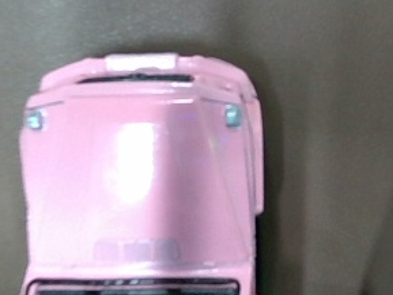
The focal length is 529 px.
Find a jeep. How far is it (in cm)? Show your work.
Position in the image: (140, 203)
Edges: (27, 243), (254, 243)
Apparent size = 254 - 27 = 227 px
Actual size ≈ 4.9 cm
Distance = focal length * actual size / apparent size = 529 * 4.9 / 227 = 11.4 cm
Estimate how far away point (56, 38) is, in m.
0.13
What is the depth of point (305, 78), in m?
0.13
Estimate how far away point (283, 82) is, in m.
0.13
